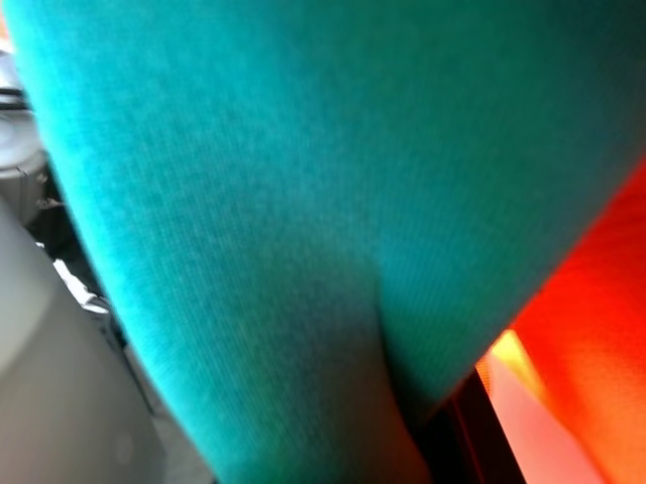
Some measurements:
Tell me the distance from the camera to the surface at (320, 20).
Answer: Seen from the camera, the surface at (320, 20) lies at a depth of 4.5cm.
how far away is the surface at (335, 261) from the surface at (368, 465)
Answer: A string stretched from the surface at (368, 465) to the surface at (335, 261) would measure 3.1cm.
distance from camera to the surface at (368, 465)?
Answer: The depth at the surface at (368, 465) is 5.8cm.
